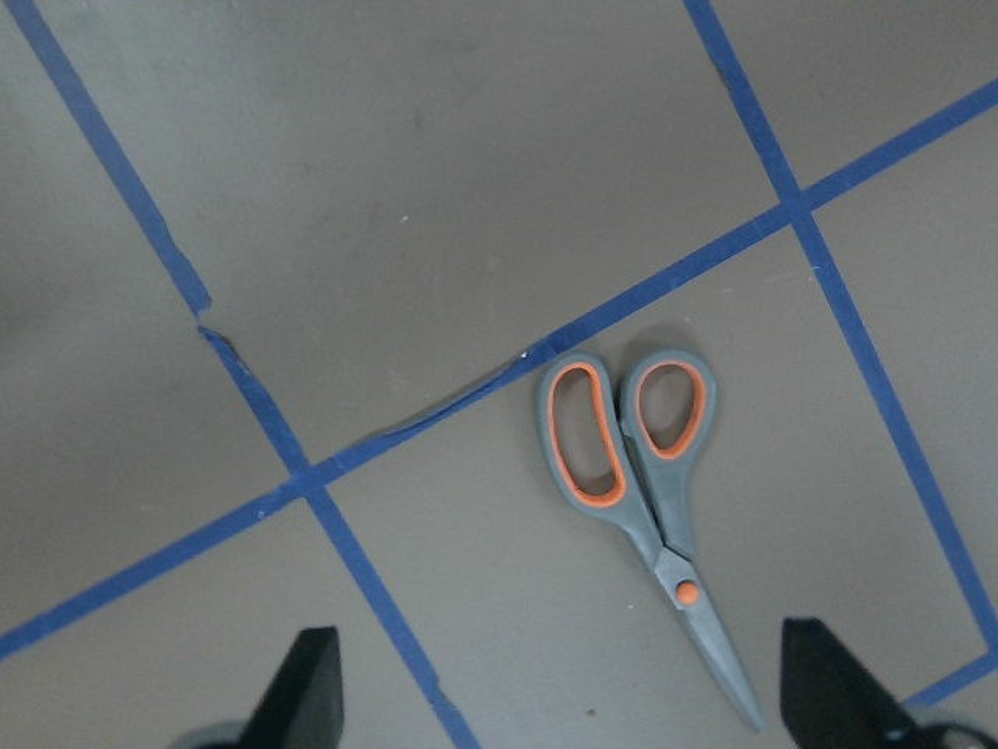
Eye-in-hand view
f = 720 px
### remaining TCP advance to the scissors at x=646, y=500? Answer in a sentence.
Measured along the approach axis, the fingertips are short of the scissors at x=646, y=500 by 15.3cm.

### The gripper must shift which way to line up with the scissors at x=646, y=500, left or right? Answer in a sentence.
The side of the gripper that the scissors at x=646, y=500 is on is the right.

